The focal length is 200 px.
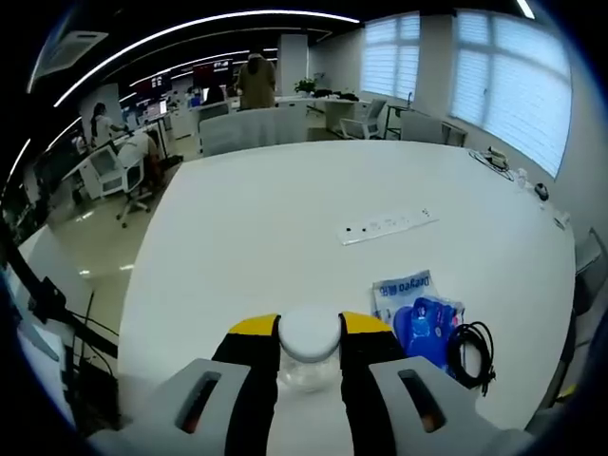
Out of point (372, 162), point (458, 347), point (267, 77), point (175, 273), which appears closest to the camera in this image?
point (458, 347)

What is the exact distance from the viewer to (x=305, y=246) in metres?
0.370

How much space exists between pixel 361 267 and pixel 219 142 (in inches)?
31.94

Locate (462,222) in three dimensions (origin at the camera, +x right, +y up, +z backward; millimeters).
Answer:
(416, 9, -431)

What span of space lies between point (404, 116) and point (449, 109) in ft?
5.068

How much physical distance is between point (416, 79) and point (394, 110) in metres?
0.688

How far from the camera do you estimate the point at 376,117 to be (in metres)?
2.211

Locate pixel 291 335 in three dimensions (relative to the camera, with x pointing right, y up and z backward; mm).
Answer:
(-8, -50, -81)

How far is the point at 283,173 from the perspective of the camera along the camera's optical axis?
1.963 feet

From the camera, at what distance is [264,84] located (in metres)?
1.907

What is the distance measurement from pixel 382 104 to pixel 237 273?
258.8 cm

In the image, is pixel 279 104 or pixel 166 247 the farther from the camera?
pixel 279 104

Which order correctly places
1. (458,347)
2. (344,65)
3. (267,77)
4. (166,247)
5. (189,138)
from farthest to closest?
(189,138) → (344,65) → (267,77) → (166,247) → (458,347)

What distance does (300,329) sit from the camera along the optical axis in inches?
3.26

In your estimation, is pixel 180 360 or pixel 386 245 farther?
pixel 386 245

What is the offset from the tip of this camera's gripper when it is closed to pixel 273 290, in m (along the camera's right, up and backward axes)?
(-0.054, -0.050, -0.175)

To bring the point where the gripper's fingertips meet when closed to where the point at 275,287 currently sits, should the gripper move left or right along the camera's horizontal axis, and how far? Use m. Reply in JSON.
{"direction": "left", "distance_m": 0.050}

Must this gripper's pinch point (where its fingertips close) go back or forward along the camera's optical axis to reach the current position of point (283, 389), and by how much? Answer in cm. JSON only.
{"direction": "forward", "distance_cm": 5.9}

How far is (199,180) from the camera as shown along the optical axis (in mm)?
578

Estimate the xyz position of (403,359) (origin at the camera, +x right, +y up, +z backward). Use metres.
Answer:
(0.036, -0.051, -0.058)

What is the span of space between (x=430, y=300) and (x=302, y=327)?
24.3 cm

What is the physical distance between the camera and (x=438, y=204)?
19.34 inches

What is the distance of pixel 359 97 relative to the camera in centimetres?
360.1

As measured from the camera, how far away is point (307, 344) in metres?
0.078

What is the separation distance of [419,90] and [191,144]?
14.836 ft

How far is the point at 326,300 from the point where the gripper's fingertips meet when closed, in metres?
0.176

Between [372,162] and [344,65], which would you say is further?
[344,65]
